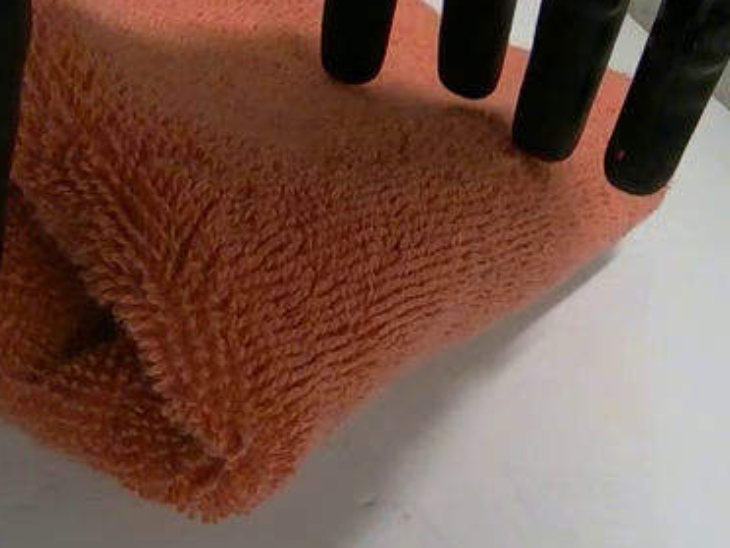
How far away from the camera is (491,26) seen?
16.4cm

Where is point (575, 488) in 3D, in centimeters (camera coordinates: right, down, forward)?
(4.9, 5.0, 18.1)

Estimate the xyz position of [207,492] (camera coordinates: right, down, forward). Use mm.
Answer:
(-21, 29, 100)

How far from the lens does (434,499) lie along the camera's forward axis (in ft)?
0.501

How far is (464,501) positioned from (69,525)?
0.080 meters

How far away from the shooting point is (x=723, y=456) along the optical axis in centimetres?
23.0

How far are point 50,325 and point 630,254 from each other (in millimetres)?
232

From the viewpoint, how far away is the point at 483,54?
169 mm

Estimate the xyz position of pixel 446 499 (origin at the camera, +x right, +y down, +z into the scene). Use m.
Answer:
(0.016, 0.045, 0.155)

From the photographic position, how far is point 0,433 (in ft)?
0.366

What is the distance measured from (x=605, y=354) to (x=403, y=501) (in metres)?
0.105

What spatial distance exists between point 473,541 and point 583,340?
93 mm

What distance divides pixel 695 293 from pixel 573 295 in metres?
0.085

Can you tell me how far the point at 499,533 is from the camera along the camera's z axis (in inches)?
6.18

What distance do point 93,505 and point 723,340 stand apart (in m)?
0.244

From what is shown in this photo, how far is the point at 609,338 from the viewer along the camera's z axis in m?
0.237

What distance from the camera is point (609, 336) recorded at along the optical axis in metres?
0.238

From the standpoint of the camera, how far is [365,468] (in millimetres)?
148
